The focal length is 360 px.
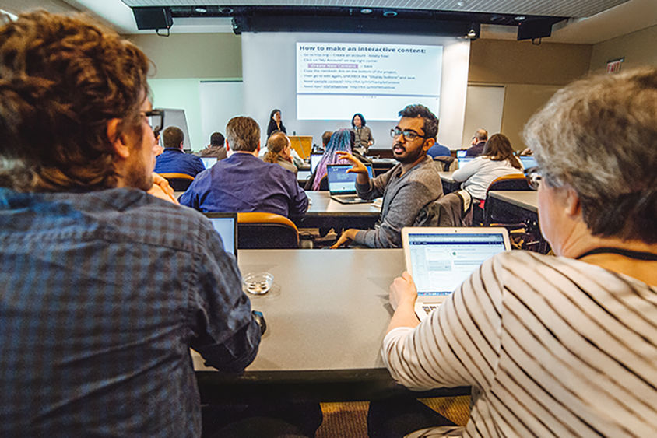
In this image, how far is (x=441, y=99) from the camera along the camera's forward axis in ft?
24.1

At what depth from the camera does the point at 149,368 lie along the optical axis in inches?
20.6

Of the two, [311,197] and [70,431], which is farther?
[311,197]

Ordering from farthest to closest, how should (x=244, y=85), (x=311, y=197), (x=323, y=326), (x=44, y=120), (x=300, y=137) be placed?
(x=244, y=85) > (x=300, y=137) > (x=311, y=197) > (x=323, y=326) > (x=44, y=120)

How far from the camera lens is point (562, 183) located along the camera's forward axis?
1.83 feet

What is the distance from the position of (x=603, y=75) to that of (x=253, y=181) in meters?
1.60

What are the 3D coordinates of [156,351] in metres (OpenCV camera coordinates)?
(-0.25, 0.19, 0.53)

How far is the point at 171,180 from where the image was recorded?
2.96m

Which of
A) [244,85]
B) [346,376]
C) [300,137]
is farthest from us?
[244,85]

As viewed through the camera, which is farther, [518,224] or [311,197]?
[518,224]

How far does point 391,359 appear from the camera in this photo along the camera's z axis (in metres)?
0.73

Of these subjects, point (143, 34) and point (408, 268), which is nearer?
point (408, 268)

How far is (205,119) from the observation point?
26.9ft

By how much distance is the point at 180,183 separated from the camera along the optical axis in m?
2.99

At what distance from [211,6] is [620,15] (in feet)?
23.3

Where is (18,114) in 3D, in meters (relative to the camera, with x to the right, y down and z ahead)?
(-0.41, -0.14, 0.48)

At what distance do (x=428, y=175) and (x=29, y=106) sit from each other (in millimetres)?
1580

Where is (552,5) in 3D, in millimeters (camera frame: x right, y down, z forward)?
(3545, -3391, 5730)

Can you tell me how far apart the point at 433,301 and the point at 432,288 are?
4 cm

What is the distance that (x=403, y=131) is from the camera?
1966 mm

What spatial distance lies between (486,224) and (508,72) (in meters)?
6.58

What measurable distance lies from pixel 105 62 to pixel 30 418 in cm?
50

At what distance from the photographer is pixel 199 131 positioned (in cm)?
828
